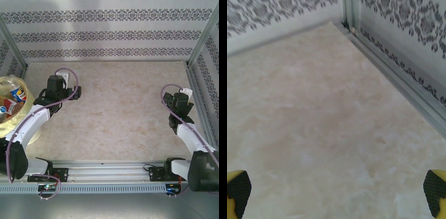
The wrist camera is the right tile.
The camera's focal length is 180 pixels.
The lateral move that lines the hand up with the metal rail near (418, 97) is 14 cm right.
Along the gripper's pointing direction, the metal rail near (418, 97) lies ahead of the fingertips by 22 cm.
